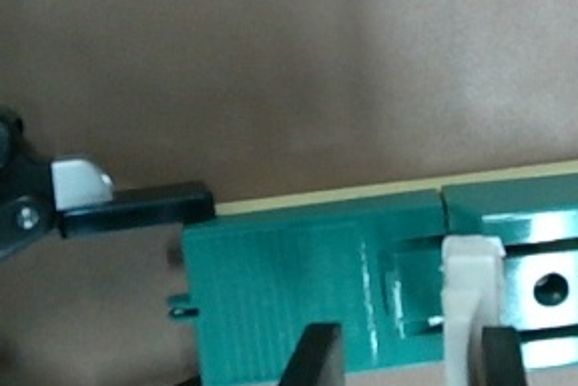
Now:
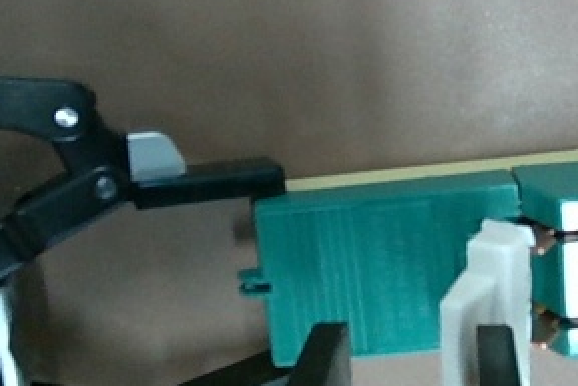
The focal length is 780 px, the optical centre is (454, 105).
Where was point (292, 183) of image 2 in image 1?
[221, 208]
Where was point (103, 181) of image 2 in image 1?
[25, 211]
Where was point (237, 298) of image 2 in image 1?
[168, 324]
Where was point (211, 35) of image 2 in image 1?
[142, 60]
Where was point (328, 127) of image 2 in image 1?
[261, 150]
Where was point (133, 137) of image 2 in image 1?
[57, 166]
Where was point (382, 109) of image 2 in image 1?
[315, 132]
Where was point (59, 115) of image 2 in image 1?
out of view
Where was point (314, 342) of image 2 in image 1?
on the gripper
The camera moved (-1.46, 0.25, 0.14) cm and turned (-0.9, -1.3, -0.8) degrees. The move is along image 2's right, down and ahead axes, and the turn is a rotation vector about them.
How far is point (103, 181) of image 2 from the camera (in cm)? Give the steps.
In image 1: (25, 211)
Lens distortion: small
Without the rotation = (25, 211) rotated by (0.9, 1.3, 0.8) degrees = (47, 192)
Shift in x = 47 − 103 = -56 px
Pixels from centre = 47 − 454 = -407 px
Depth = (focal length × move right − pixels from centre × move ahead) ÷ shift = (780 × (-1.46) − (-407) × 0.14) ÷ (-56) = (-1138.8 − (-56.98)) ÷ (-56) = -1081.82 ÷ (-56) = 19.3 cm
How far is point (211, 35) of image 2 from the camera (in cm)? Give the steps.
In image 1: (142, 60)
Lens distortion: small
Without the rotation = (142, 60) rotated by (0.9, 1.3, 0.8) degrees = (163, 44)
Shift in x = 163 − 211 = -48 px
Pixels from centre = 163 − 454 = -291 px
Depth = (focal length × move right − pixels from centre × move ahead) ÷ shift = (780 × (-1.46) − (-291) × 0.14) ÷ (-48) = (-1138.8 − (-40.74)) ÷ (-48) = -1098.06 ÷ (-48) = 22.9 cm
